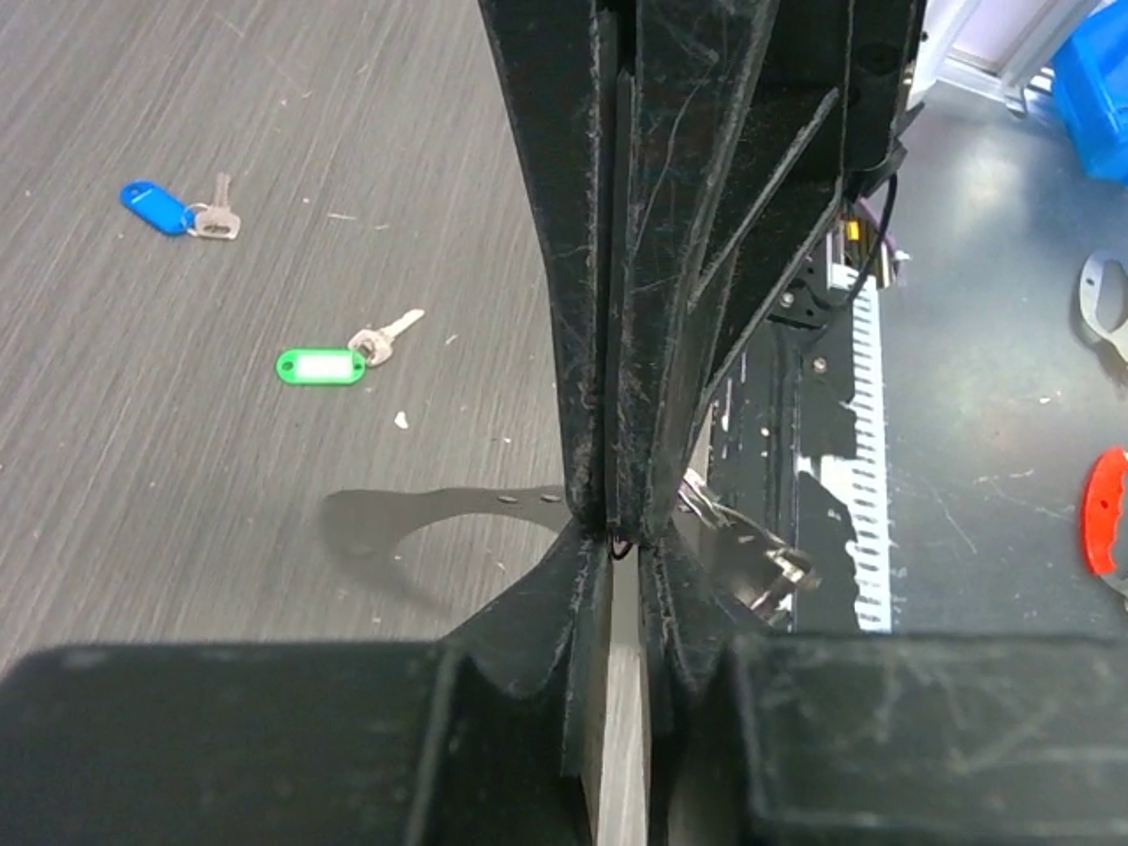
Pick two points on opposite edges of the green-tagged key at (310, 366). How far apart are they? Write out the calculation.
Actual size ≈ 4.9 cm
Opposite edges: (277, 366), (363, 366)
Apparent size = 363 − 277 = 86 px
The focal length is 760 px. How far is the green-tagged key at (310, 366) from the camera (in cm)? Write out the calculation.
Distance = focal length × actual size ÷ apparent size = 760 × 4.9 ÷ 86 = 43.3 cm
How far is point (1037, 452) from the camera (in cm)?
57.2
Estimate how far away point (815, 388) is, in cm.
54.0
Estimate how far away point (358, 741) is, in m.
0.032
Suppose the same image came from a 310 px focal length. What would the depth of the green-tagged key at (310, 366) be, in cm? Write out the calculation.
Distance = focal length × actual size ÷ apparent size = 310 × 4.9 ÷ 86 = 17.7 cm
